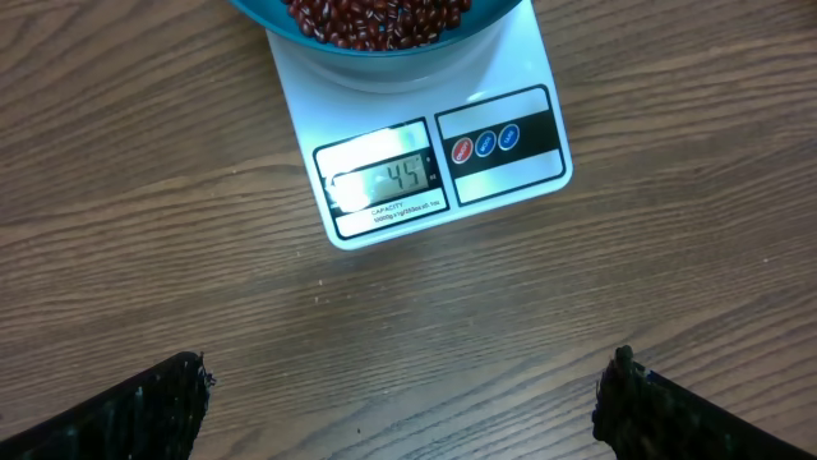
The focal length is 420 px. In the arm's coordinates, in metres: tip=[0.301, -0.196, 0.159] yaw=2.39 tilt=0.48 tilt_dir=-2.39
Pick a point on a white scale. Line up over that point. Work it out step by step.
White scale: at (503, 179)
Where the gripper would land: (398, 291)
Offset right in the image ≈ 0.062 m
Offset up in the image ≈ 0.069 m
Image right, in the arm's axes = (cos(yaw), sin(yaw)) = (cos(2.39), sin(2.39)) = (-0.731, 0.683)
Image up, in the arm's axes = (-sin(yaw), cos(yaw)) = (-0.683, -0.731)
Move = offset right × image right + offset up × image up = 0.062 × (-0.731, 0.683) + 0.069 × (-0.683, -0.731) = (-0.092, -0.008) m
New position = tip + move = (0.301, -0.196) + (-0.092, -0.008) = (0.209, -0.204) m
Length of the move = √((-0.092)² + (-0.008)²) = 0.092 m
Lined up already (within 0.02 m)? 0.092 ≥ 0.02, so no
